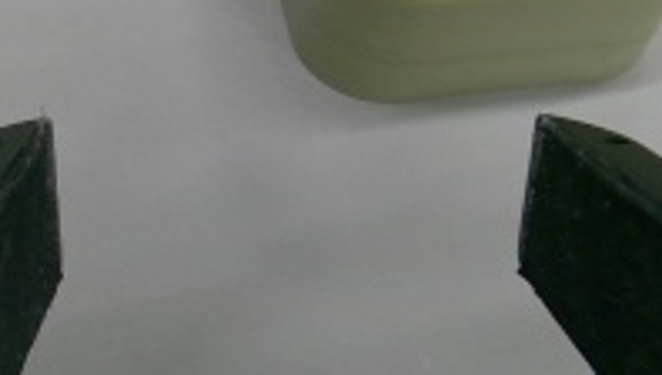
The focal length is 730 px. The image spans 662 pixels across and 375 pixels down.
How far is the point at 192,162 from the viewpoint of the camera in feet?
0.490

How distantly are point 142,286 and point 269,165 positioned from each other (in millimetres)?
36

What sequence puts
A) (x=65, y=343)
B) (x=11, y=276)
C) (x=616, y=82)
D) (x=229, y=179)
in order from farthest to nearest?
(x=616, y=82) > (x=229, y=179) > (x=65, y=343) > (x=11, y=276)

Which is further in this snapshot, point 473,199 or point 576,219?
point 473,199

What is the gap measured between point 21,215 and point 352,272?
0.076m

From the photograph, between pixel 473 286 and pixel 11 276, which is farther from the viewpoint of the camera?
pixel 473 286

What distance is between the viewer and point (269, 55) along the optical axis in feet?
0.545

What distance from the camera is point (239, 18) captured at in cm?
17.0

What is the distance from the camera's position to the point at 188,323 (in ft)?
0.437

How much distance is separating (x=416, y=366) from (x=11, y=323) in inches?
3.10

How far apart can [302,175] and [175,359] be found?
45 mm

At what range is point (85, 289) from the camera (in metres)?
0.133

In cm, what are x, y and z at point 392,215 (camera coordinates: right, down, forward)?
(1.2, 0.5, 15.1)

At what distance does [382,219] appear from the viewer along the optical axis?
15.0 centimetres

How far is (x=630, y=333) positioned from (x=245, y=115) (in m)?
0.092

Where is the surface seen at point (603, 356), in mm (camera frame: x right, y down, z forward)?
(31, 19, 92)

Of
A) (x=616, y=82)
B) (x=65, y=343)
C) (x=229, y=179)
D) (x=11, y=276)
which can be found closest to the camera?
(x=11, y=276)

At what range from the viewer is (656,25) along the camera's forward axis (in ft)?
0.545

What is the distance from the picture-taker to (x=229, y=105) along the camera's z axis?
6.20 inches

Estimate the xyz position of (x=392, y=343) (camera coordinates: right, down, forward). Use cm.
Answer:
(1.0, 2.8, 13.8)

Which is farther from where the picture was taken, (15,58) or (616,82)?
(616,82)

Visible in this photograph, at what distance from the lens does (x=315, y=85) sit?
16.4cm
